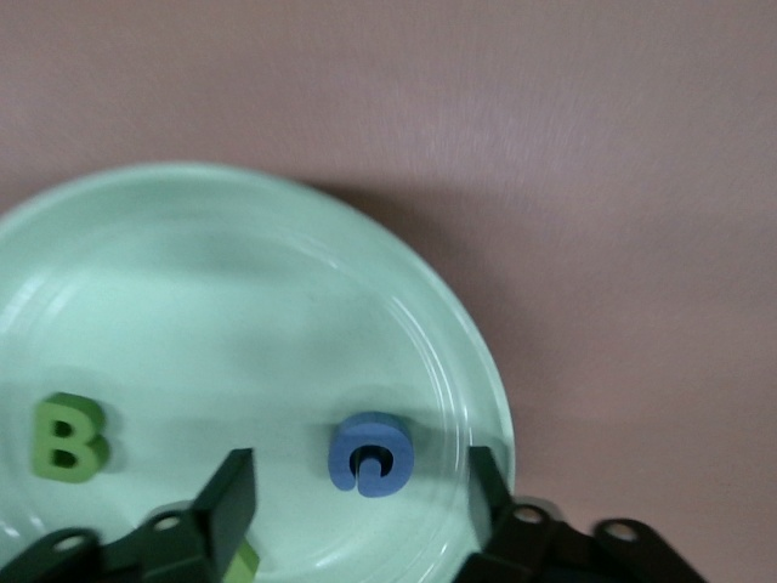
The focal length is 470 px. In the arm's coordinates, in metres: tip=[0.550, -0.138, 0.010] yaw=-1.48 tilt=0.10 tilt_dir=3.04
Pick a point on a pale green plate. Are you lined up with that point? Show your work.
Pale green plate: at (225, 306)
Spot straight below the gripper: (361, 458)
Offset right in the image ≈ -0.046 m
Offset up in the image ≈ 0.055 m
Image right, in the arm's axes = (cos(yaw), sin(yaw)) = (cos(-1.48), sin(-1.48)) = (0.091, -0.996)
Image up, in the arm's axes = (-sin(yaw), cos(yaw)) = (0.996, 0.091)
Move = offset right × image right + offset up × image up = -0.046 × (0.091, -0.996) + 0.055 × (0.996, 0.091) = (0.051, 0.051) m
Target = tip + move = (0.550, -0.138) + (0.051, 0.051) = (0.601, -0.087) m
Length of the move = √(0.051² + 0.051²) = 0.072 m
Lined up (within 0.02 m)? 0.072 ≥ 0.02, so no
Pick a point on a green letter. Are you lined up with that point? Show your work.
Green letter: at (71, 450)
Spot straight below the gripper: (361, 458)
Offset right in the image ≈ -0.106 m
Offset up in the image ≈ 0.003 m
Image right, in the arm's axes = (cos(yaw), sin(yaw)) = (cos(-1.48), sin(-1.48)) = (0.091, -0.996)
Image up, in the arm's axes = (-sin(yaw), cos(yaw)) = (0.996, 0.091)
Move = offset right × image right + offset up × image up = -0.106 × (0.091, -0.996) + 0.003 × (0.996, 0.091) = (-0.007, 0.106) m
Target = tip + move = (0.550, -0.138) + (-0.007, 0.106) = (0.543, -0.032) m
Length of the move = √((-0.007)² + 0.106²) = 0.106 m
Lined up (within 0.02 m)? 0.106 ≥ 0.02, so no
